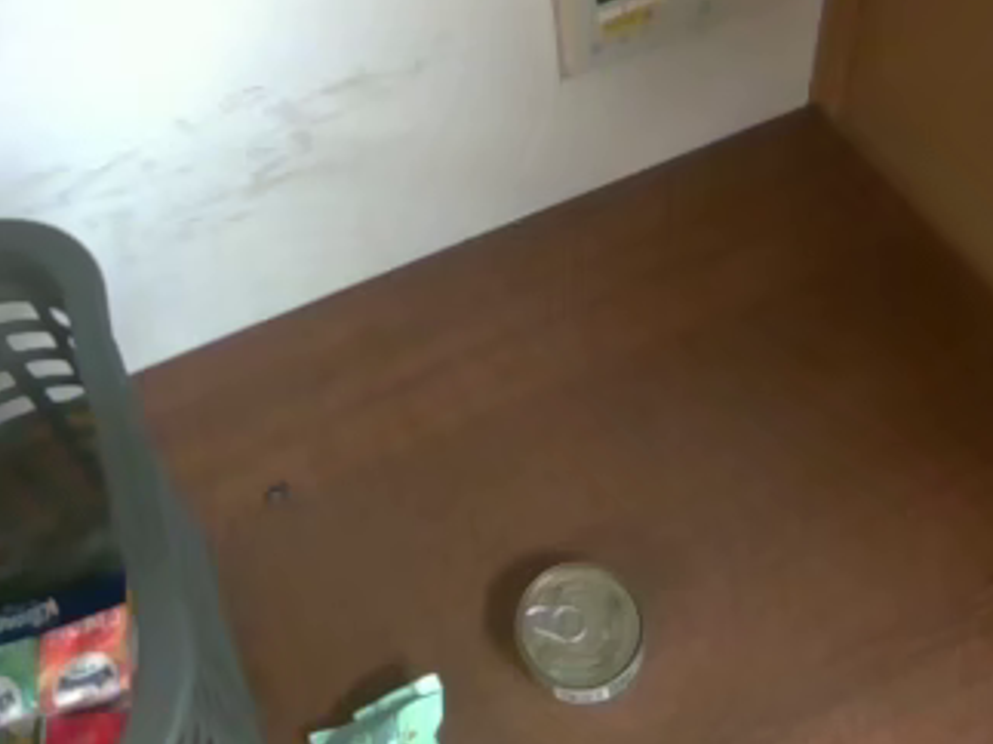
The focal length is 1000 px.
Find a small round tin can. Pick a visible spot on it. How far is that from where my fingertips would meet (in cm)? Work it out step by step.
Where the fingertips would meet: at (502, 645), depth: about 9.5 cm
Small round tin can: at (579, 625), depth: about 58.2 cm
Ahead = object depth - fingertip depth = 58.2 - 9.5 = 48.7 cm
Right of the fingertips: about 4.4 cm
Down from the fingertips: about 16.7 cm
Total distance = sqrt(ahead^2 + right^2 + down^2) = sqrt(48.7^2 + 4.4^2 + 16.7^2) = 51.7 cm
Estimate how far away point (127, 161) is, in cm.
61.9
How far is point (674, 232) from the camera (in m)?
0.79
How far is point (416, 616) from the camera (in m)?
0.63
